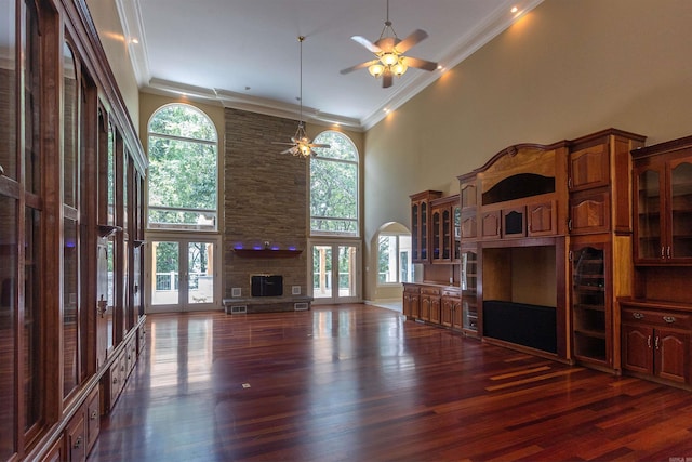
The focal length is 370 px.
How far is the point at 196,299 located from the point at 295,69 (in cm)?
653

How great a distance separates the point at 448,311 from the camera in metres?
7.21

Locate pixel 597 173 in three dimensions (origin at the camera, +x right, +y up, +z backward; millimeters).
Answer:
(3101, 707, -4539)

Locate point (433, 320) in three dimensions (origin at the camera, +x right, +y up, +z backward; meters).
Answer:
(1.81, -1.86, -7.63)

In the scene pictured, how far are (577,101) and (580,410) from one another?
4367 millimetres

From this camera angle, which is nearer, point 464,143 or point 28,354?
point 28,354

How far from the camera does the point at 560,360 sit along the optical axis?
4891mm

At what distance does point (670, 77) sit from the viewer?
174 inches

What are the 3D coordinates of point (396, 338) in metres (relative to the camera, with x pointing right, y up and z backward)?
(0.88, -1.87, -6.42)

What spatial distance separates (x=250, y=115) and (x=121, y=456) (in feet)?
31.5

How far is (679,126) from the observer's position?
4.30 metres

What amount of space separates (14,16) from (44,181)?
2.52 feet

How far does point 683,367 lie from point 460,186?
13.7 feet

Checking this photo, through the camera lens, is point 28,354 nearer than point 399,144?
Yes

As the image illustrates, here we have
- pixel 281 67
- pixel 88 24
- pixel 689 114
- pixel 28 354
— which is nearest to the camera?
pixel 28 354

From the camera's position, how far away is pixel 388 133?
10688mm

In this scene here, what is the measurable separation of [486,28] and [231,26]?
4876 mm

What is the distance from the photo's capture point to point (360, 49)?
7.93 metres

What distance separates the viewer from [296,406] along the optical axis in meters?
3.48

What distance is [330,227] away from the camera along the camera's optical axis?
11.8m

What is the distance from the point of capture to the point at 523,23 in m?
6.37

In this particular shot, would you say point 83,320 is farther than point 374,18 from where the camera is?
No

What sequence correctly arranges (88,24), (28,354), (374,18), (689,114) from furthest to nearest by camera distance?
(374,18)
(689,114)
(88,24)
(28,354)
